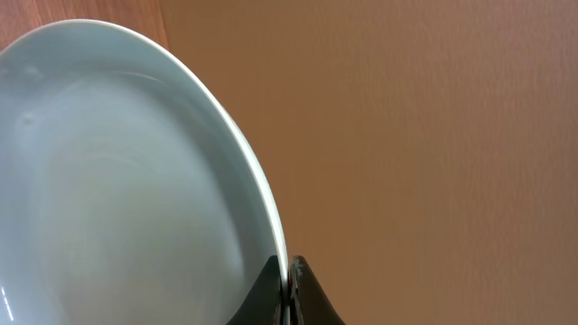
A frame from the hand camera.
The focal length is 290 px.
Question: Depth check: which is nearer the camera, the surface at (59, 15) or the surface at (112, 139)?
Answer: the surface at (112, 139)

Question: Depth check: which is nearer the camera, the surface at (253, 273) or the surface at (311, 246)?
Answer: the surface at (253, 273)

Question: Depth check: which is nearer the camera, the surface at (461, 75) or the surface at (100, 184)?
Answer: the surface at (100, 184)

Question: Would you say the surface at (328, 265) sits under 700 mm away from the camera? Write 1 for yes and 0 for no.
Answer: 1

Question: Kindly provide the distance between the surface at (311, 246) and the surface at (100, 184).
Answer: 335 mm

